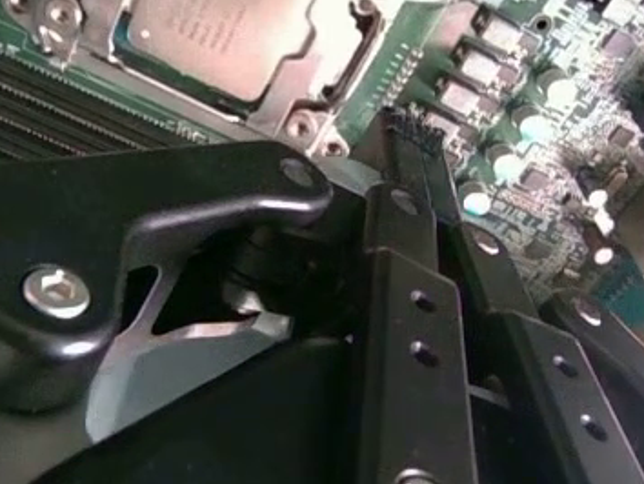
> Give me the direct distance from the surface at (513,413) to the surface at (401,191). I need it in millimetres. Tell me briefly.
The distance of the surface at (513,413) from the surface at (401,191) is about 50 millimetres.
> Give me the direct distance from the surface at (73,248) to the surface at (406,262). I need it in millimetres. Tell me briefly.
The distance of the surface at (73,248) from the surface at (406,262) is about 44 millimetres.
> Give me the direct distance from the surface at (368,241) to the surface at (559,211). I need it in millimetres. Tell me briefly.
The distance of the surface at (368,241) from the surface at (559,211) is about 135 millimetres.
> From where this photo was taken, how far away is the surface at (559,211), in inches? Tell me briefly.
The surface at (559,211) appears at a camera distance of 8.8 inches.
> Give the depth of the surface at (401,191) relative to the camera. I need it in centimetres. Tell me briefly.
The surface at (401,191) appears at a camera distance of 12.8 centimetres.
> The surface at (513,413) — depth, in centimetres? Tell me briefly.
Along the camera's viewing axis, the surface at (513,413) is 8.9 centimetres out.
